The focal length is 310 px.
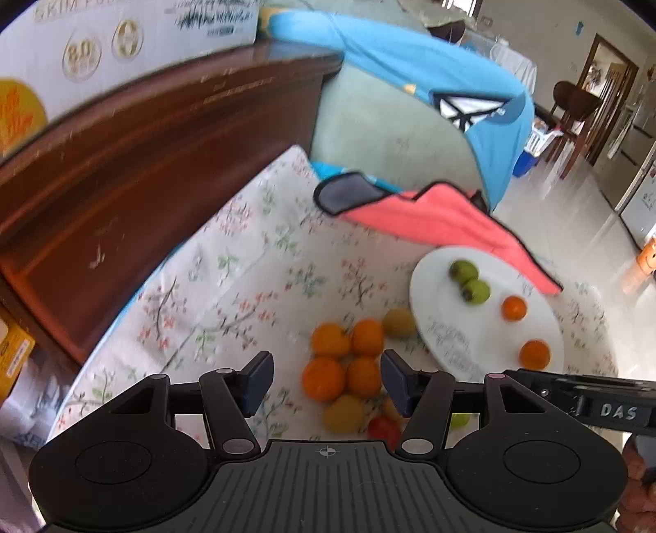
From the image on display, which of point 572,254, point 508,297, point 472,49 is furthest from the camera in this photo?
point 472,49

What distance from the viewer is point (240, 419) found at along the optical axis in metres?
0.072

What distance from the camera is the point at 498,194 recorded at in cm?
41.1

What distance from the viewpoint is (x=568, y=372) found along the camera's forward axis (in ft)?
0.898

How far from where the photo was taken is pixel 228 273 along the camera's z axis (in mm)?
280

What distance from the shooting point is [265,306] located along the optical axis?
0.264m

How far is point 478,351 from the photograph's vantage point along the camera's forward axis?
266 mm

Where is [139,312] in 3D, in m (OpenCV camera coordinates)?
(-0.148, 0.023, 0.206)

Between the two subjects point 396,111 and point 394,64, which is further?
point 396,111

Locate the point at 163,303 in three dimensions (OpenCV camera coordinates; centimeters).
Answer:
(-13.6, 1.6, 22.5)

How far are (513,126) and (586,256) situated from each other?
136.3 cm

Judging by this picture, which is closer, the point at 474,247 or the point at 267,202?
the point at 267,202

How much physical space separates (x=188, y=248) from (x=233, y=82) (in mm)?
147

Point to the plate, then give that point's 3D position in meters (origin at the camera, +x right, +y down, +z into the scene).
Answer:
(443, 328), at (0.108, 0.042, 0.273)

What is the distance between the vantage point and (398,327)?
0.256 metres

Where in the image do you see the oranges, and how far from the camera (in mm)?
(363, 377), 211 mm

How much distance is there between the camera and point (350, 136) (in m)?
0.440

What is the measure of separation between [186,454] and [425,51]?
45.8 centimetres

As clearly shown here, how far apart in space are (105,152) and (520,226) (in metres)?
1.412
